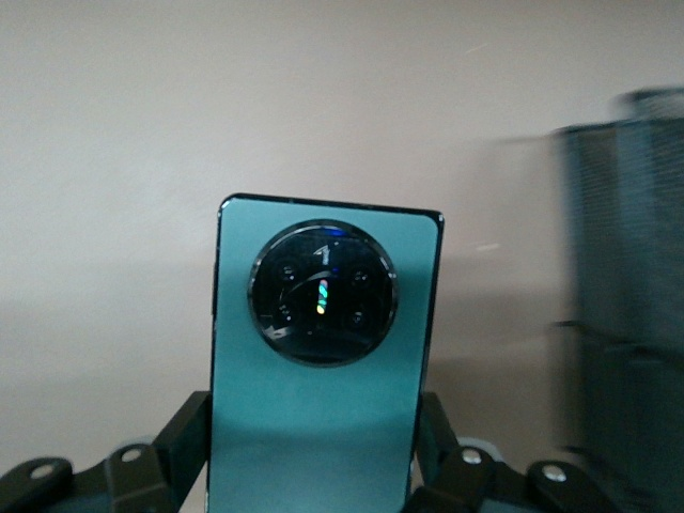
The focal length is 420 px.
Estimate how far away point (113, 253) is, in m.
0.28
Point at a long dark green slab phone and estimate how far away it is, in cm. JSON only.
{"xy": [324, 285], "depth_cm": 12.7}
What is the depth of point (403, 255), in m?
0.13
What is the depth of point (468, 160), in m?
0.28
